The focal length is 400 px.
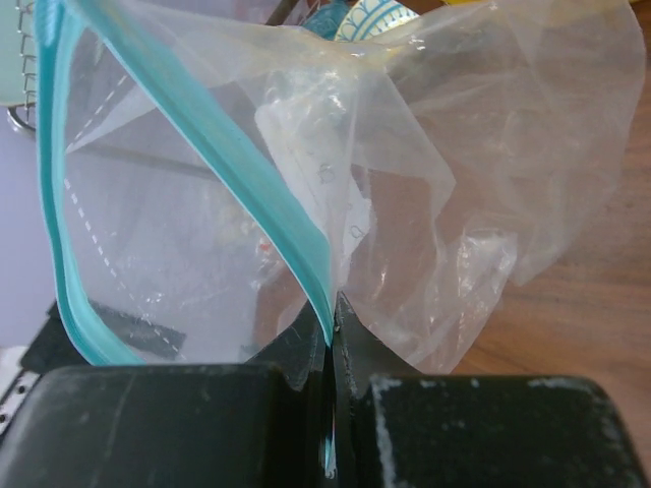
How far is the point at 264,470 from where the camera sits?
0.122ft

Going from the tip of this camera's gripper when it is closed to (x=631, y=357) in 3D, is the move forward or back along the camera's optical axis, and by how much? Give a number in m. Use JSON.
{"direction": "forward", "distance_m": 0.134}

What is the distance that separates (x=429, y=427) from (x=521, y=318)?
364 millimetres

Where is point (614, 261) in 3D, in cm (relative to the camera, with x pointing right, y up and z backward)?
(21.1, -0.9, -29.7)

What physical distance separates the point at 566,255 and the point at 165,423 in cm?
35.9

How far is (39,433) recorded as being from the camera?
31 millimetres

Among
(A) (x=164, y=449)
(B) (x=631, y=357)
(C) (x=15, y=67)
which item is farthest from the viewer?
(C) (x=15, y=67)

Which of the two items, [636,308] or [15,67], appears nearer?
[636,308]

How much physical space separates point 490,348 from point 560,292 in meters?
0.086

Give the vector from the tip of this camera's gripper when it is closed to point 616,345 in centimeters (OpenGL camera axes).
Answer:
(21.0, -5.2, -14.2)

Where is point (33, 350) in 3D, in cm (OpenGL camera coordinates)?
(-21.9, -7.3, -28.8)

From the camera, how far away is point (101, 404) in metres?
0.032

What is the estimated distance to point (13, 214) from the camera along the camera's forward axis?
0.614 metres

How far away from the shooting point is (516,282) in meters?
0.357

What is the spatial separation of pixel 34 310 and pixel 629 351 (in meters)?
0.772

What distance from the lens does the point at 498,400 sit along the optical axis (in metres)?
0.032

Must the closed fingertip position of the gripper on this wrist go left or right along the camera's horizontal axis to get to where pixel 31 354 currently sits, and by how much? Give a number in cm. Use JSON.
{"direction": "left", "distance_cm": 21.8}

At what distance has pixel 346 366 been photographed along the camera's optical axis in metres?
0.081

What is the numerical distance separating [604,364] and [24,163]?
79.2 cm

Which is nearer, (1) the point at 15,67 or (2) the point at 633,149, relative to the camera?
(2) the point at 633,149

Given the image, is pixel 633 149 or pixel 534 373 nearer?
pixel 534 373

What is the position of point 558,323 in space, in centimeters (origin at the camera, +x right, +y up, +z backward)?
(18.6, -6.1, -32.7)

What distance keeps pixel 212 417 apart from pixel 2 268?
76.1 centimetres

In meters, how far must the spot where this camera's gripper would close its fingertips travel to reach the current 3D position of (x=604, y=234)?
0.263

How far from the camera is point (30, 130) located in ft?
1.589

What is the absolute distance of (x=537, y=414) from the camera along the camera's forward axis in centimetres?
3.1

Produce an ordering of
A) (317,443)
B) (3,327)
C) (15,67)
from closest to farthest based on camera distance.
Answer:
(317,443), (15,67), (3,327)
